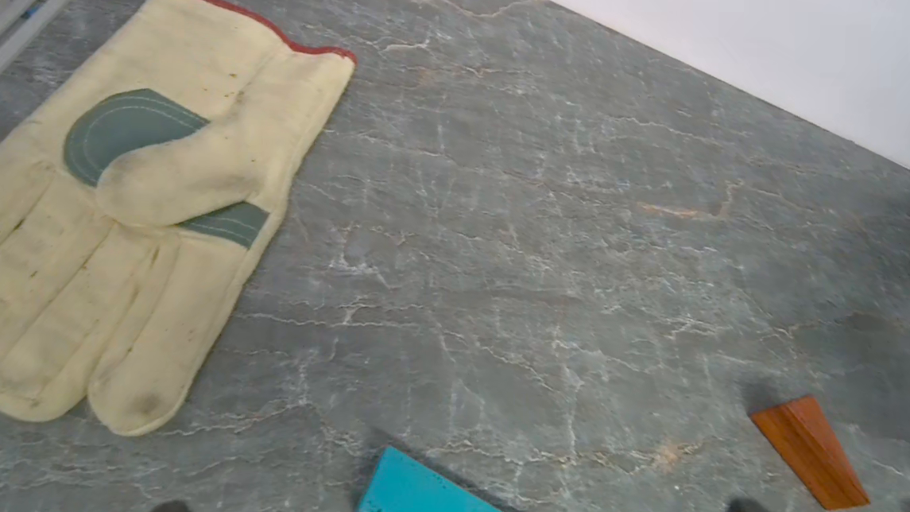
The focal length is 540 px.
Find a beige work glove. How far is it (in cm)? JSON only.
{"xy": [113, 220], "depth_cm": 26.1}
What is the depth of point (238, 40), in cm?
34.1
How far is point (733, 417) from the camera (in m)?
0.338
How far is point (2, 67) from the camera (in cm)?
29.5
